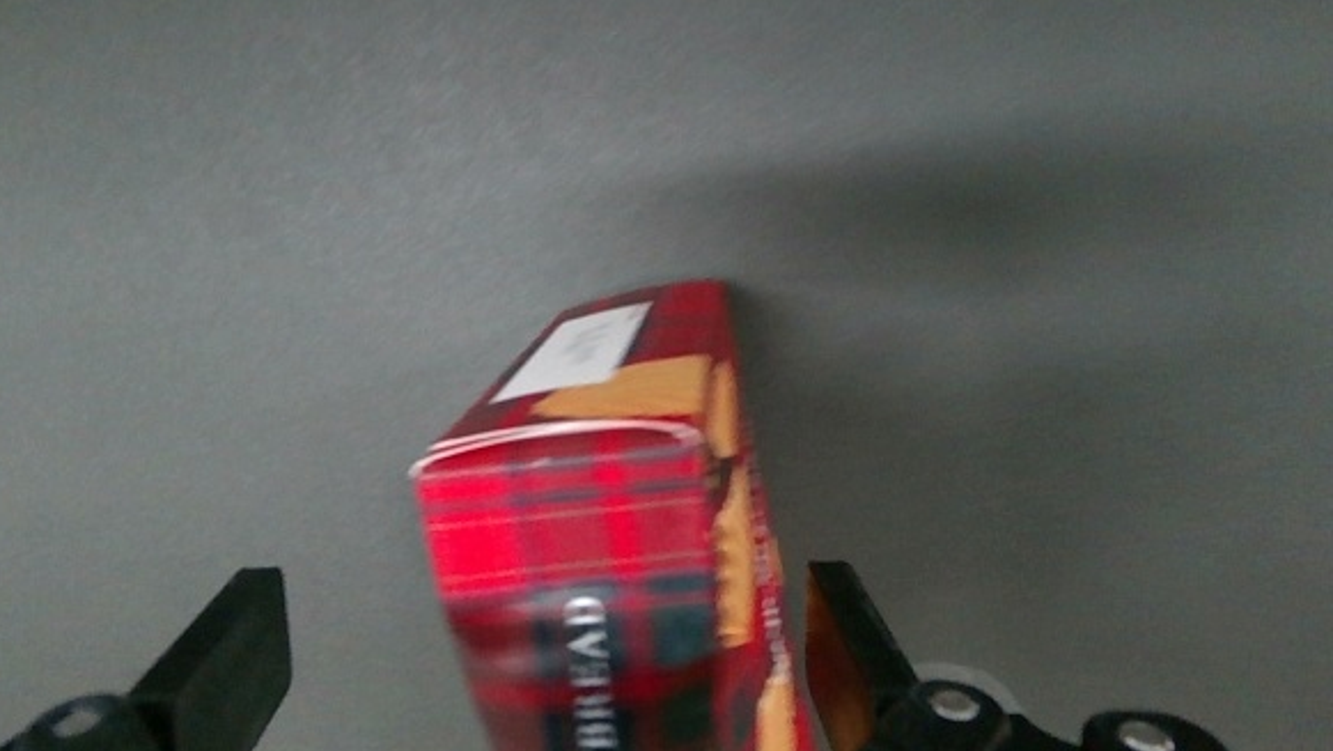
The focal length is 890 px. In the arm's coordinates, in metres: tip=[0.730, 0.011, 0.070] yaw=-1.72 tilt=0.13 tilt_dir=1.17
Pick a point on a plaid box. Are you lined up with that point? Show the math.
Plaid box: at (597, 573)
Going straight down, the gripper lands at: (539, 570)
Offset right in the image ≈ 0.015 m
Offset up in the image ≈ 0.018 m
Image right, in the arm's axes = (cos(yaw), sin(yaw)) = (cos(-1.72), sin(-1.72)) = (-0.149, -0.989)
Image up, in the arm's axes = (-sin(yaw), cos(yaw)) = (0.989, -0.149)
Move = offset right × image right + offset up × image up = 0.015 × (-0.149, -0.989) + 0.018 × (0.989, -0.149) = (0.016, -0.018) m
New position = tip + move = (0.730, 0.011) + (0.016, -0.018) = (0.746, -0.007) m
Length of the move = √(0.016² + (-0.018)²) = 0.024 m
Lined up (within 0.02 m)? 0.024 ≥ 0.02, so no
